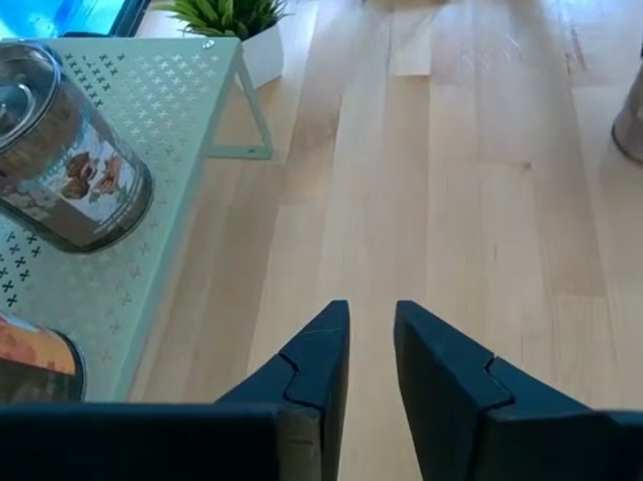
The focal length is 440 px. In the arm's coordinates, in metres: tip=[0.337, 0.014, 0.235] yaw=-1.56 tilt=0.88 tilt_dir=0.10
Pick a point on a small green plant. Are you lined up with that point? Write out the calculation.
Small green plant: pixel (219, 16)
Where the gripper would land, going straight down: (382, 433)
Offset right in the image ≈ -0.127 m
Offset up in the image ≈ 0.349 m
Image right, in the arm's axes = (cos(yaw), sin(yaw)) = (cos(-1.56), sin(-1.56)) = (0.011, -1.000)
Image up, in the arm's axes = (-sin(yaw), cos(yaw)) = (1.000, 0.011)
Move = offset right × image right + offset up × image up = -0.127 × (0.011, -1.000) + 0.349 × (1.000, 0.011) = (0.348, 0.131) m
Goal = tip + move = (0.337, 0.014) + (0.348, 0.131) = (0.685, 0.145) m
Length of the move = √(0.348² + 0.131²) = 0.372 m
Lined up (within 0.02 m)? 0.372 ≥ 0.02, so no
